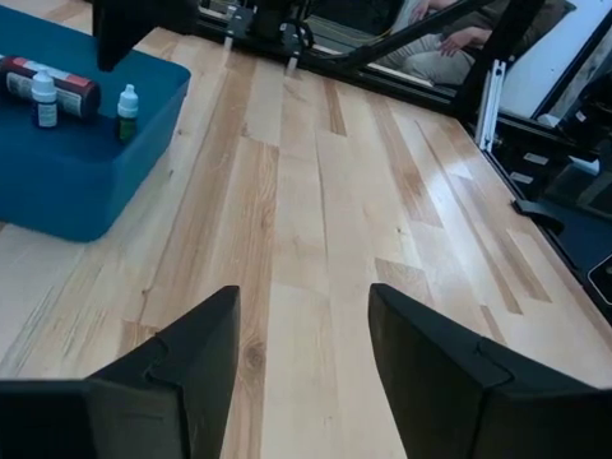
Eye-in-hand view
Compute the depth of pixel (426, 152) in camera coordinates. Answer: 58.0 centimetres
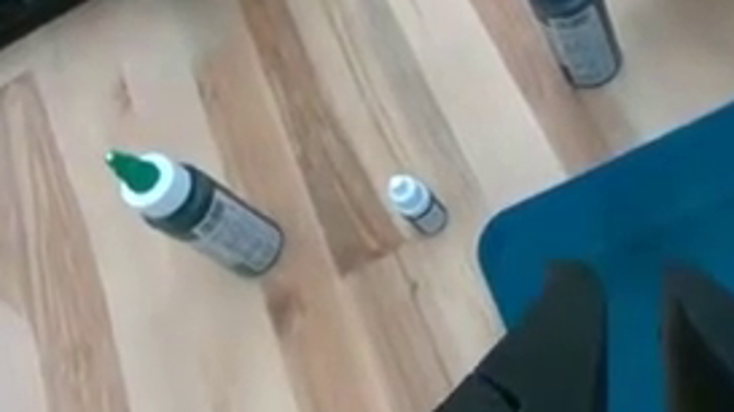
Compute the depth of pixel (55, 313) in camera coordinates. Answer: 55.1 centimetres
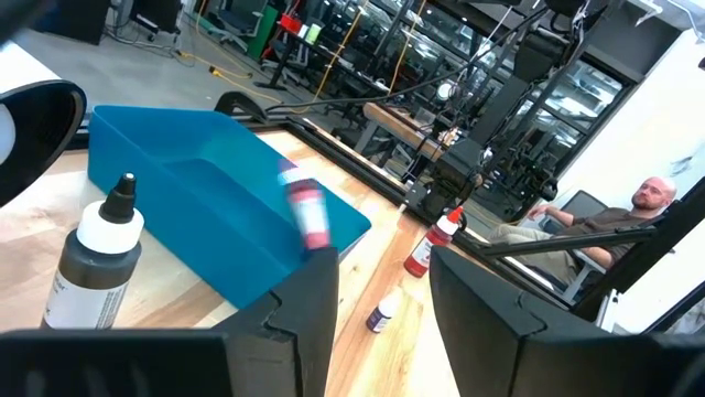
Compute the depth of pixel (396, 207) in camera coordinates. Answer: 74.5 centimetres
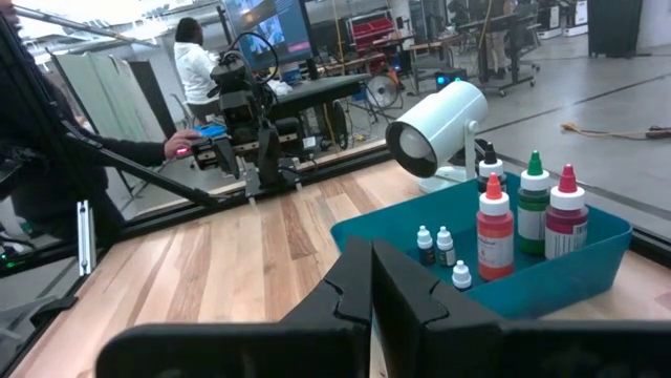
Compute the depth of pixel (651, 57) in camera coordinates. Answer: 399.1 centimetres
